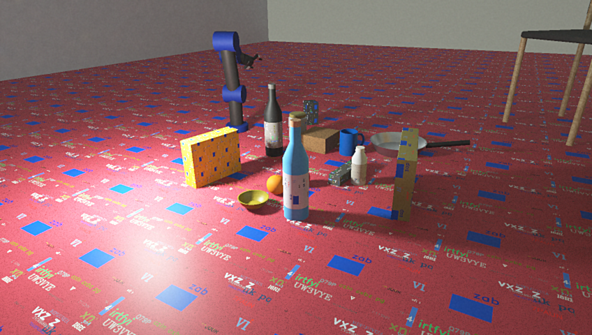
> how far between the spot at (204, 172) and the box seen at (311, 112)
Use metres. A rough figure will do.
0.8 meters
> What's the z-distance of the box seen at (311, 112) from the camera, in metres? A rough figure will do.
1.9 meters
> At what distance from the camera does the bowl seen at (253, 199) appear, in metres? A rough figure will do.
1.2 meters
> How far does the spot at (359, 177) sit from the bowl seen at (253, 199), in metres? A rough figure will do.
0.4 meters
